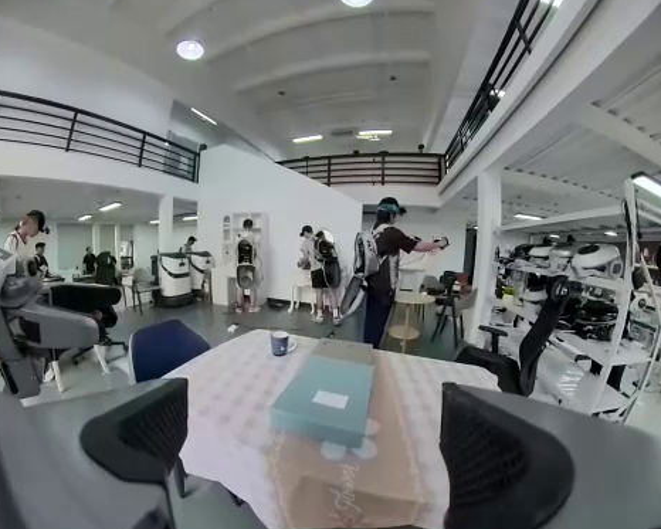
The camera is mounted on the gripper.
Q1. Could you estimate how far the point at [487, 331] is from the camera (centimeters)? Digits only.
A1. 153

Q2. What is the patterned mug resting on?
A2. The table with the checked tablecloth

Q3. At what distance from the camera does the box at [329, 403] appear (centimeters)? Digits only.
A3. 49

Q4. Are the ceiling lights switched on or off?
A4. Switched on

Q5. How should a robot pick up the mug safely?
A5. Grip it gently by the handle or sides and keep it upright in case there is liquid inside.

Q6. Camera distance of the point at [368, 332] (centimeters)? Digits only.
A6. 213

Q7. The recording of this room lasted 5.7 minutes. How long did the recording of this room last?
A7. 5.7 minutes

